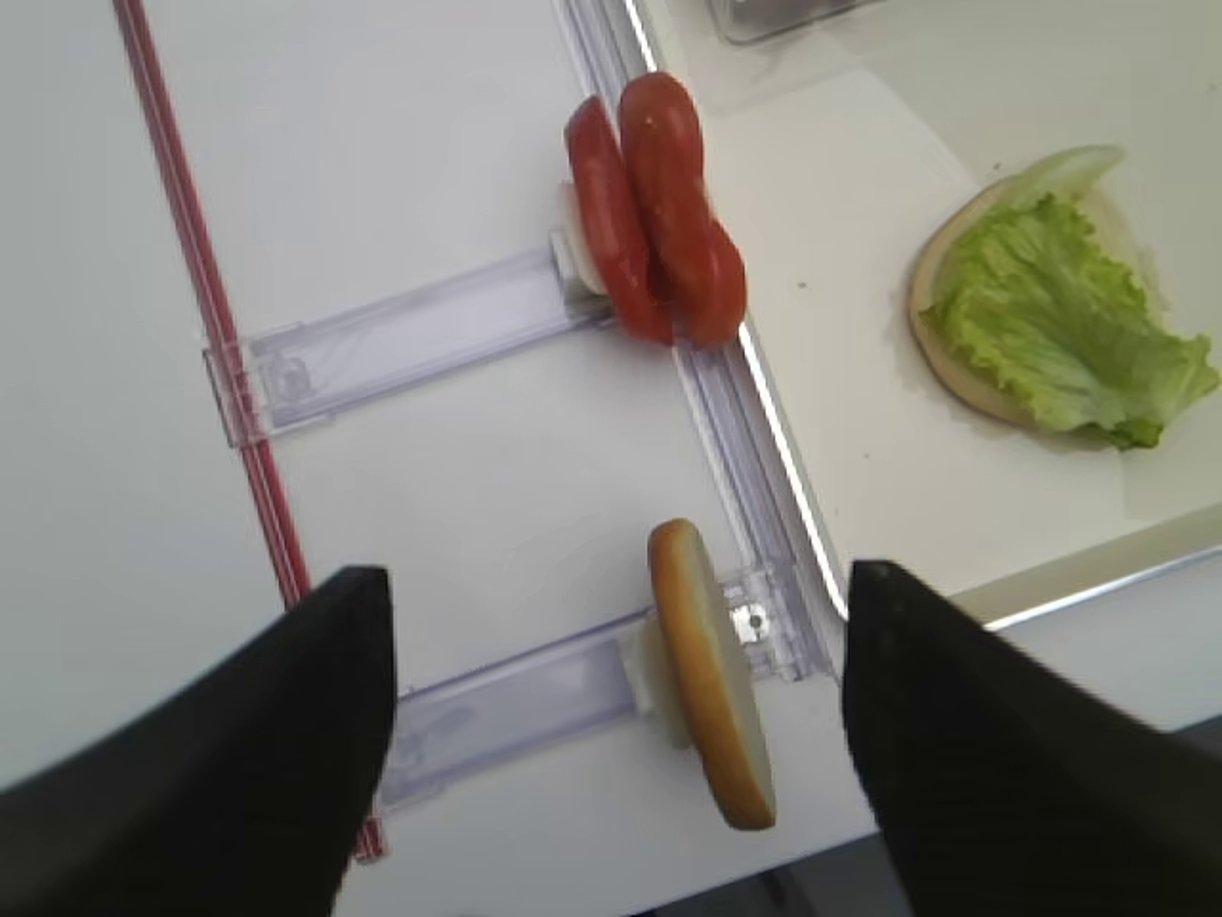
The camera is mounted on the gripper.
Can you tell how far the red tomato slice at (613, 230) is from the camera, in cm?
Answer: 29.3
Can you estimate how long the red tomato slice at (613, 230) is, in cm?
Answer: 7.7
